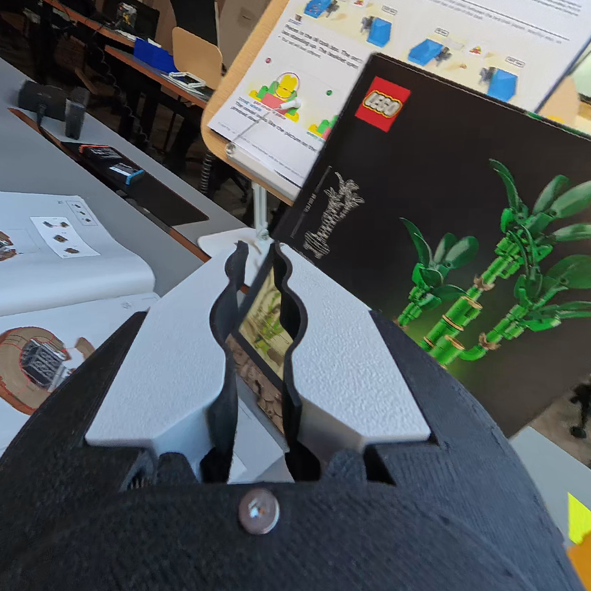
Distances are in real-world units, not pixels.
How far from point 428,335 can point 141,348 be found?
177 millimetres

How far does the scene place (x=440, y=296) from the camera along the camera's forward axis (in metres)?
0.208

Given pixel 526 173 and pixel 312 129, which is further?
pixel 312 129

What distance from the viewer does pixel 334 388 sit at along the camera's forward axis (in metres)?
0.076

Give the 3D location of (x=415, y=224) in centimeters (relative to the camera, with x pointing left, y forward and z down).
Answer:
(-7.0, 20.8, -4.3)

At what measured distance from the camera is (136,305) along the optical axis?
1.008ft

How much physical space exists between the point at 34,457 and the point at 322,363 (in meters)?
0.059

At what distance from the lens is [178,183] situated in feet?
1.967

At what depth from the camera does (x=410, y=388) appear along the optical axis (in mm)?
78

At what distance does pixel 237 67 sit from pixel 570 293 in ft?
1.316

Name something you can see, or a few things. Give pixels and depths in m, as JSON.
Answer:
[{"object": "dark set box", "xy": [474, 219], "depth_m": 0.192}]

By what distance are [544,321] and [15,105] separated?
2.539 feet

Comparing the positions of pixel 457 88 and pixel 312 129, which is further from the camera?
pixel 312 129

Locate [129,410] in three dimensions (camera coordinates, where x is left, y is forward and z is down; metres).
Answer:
(0.034, 0.068, 0.023)

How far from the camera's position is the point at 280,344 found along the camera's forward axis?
277 millimetres

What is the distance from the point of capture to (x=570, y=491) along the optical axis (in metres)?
0.430

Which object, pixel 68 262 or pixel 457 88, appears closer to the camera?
pixel 457 88

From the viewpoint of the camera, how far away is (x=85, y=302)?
0.286 metres
